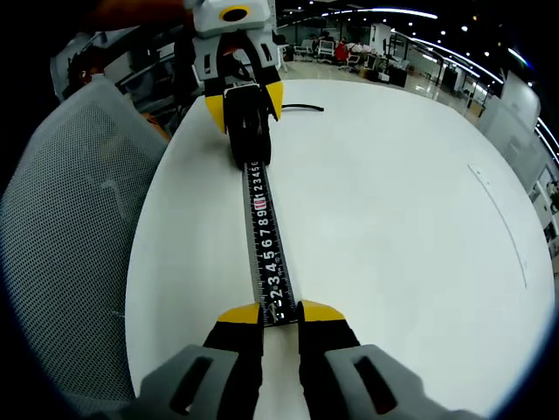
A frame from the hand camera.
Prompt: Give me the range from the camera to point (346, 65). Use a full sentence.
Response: Seen from the camera, point (346, 65) lies at a depth of 333.6 cm.

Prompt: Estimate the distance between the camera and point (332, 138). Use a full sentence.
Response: Point (332, 138) is at a depth of 24.8 cm.

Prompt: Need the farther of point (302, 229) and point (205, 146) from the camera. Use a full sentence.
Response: Between point (302, 229) and point (205, 146), the more distant from the lens is point (205, 146).

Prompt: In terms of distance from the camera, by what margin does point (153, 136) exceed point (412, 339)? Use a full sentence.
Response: Measured from the camera, point (153, 136) sits behind point (412, 339) by 15.1 cm.

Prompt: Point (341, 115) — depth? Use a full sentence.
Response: The depth of point (341, 115) is 29.6 cm.

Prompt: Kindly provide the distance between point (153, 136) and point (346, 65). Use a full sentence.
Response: Measured in 3D, the distance from point (153, 136) to point (346, 65) is 517.0 cm.

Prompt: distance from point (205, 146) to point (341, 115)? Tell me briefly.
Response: Straight-line distance, point (205, 146) to point (341, 115): 24.6 cm.

